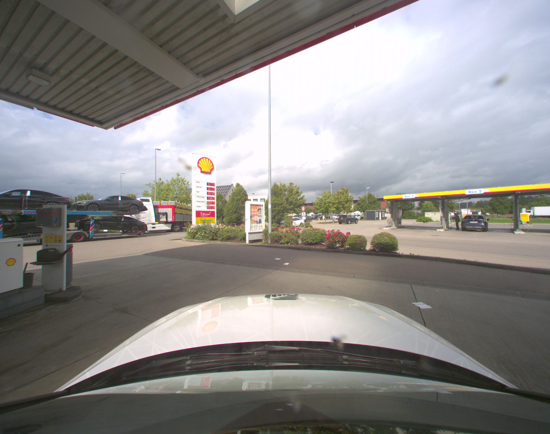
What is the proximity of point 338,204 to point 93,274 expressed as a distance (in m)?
39.3

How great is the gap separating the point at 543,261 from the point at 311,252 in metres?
8.32

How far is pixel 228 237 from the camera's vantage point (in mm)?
13656

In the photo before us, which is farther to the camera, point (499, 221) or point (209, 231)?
point (499, 221)

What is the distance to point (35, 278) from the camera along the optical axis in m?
3.81

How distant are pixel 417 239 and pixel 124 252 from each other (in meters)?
17.4

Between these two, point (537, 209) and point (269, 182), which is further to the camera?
point (537, 209)

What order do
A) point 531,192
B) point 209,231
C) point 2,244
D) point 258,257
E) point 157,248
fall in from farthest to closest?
point 531,192, point 209,231, point 157,248, point 258,257, point 2,244

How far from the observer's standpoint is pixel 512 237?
45.7 ft

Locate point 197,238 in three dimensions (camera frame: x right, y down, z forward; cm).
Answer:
(-593, 165, 1494)

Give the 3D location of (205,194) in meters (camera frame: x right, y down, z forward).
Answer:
(-6.34, -1.78, 17.72)

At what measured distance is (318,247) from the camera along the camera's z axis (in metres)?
10.00

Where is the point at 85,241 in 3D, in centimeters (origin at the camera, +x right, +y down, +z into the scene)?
(-1501, 194, 1599)

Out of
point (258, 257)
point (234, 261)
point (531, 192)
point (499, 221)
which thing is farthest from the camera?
point (499, 221)

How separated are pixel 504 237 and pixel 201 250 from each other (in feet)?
65.4

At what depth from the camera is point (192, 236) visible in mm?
15451

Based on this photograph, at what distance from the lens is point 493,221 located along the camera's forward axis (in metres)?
30.1

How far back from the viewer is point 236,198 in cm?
3274

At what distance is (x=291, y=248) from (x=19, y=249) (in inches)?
334

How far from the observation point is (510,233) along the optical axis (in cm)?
1629

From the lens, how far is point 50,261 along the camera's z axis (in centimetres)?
406

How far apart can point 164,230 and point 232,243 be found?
14742 millimetres

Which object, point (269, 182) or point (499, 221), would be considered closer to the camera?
point (269, 182)
